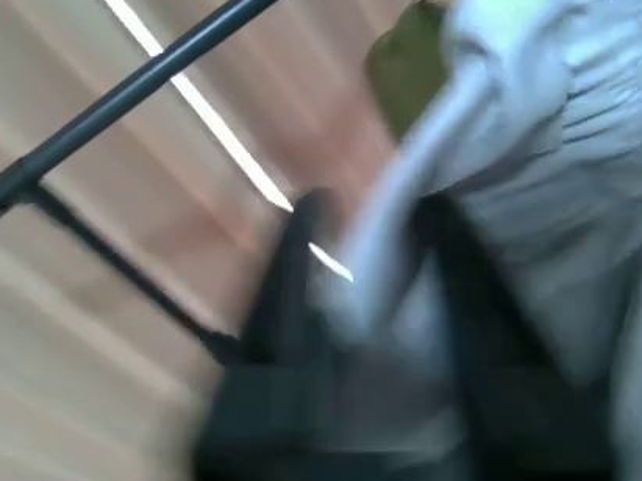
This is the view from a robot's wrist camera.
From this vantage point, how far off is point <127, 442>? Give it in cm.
about 111.8 cm
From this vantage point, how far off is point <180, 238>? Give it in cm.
about 85.3 cm
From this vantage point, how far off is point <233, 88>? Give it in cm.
about 75.0 cm
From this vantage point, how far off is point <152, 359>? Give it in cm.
about 101.3 cm
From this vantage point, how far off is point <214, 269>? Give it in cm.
about 90.3 cm
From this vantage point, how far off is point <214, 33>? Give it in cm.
about 41.3 cm
